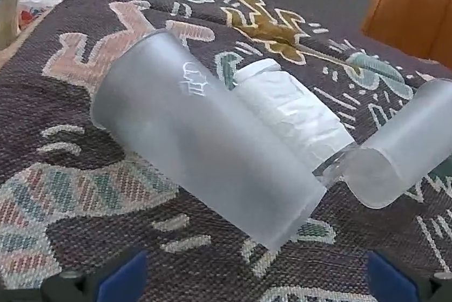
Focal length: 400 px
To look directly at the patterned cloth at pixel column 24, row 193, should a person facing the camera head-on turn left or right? right
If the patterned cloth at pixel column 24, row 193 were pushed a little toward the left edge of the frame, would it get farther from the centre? yes
